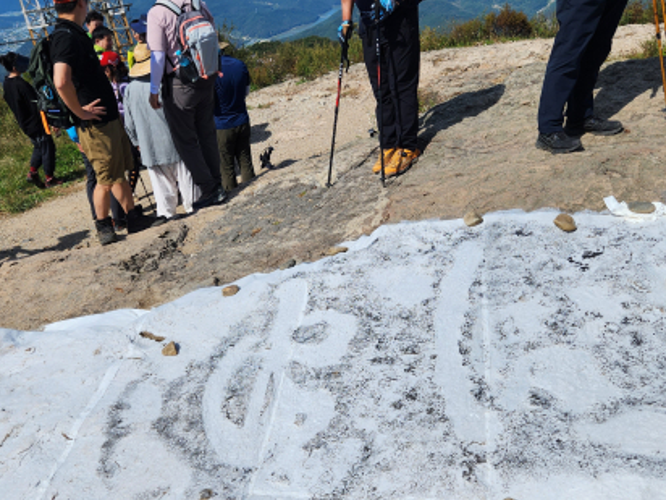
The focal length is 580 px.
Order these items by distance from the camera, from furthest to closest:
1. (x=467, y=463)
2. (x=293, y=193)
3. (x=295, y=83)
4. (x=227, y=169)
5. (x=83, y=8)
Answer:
(x=295, y=83) → (x=227, y=169) → (x=293, y=193) → (x=83, y=8) → (x=467, y=463)

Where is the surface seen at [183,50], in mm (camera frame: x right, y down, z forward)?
(-1347, -1786, 5156)

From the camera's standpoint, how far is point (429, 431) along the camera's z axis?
2.60 metres

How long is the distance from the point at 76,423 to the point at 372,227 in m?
2.33

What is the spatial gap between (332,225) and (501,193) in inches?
51.1

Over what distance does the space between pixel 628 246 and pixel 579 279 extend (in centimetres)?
39

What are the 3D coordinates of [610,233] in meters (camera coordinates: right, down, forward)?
(1.66, -0.10, 3.50)

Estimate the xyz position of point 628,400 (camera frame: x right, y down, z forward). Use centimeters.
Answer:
(129, 66, 255)

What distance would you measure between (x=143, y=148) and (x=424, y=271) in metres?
3.39

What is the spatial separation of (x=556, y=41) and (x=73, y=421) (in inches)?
164

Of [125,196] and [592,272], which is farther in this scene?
[125,196]

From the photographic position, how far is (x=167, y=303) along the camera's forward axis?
3930mm

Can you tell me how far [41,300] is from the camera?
4271 millimetres

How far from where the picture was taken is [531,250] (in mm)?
3521

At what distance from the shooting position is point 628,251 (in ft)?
11.0

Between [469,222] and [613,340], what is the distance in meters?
1.26

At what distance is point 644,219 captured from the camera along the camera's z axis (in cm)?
353

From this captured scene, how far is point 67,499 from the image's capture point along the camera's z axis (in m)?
2.58

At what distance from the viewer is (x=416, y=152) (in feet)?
17.0

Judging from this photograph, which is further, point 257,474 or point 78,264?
point 78,264

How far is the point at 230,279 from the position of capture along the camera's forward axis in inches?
163

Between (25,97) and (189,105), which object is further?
(25,97)

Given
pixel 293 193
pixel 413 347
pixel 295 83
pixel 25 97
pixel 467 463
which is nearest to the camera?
pixel 467 463
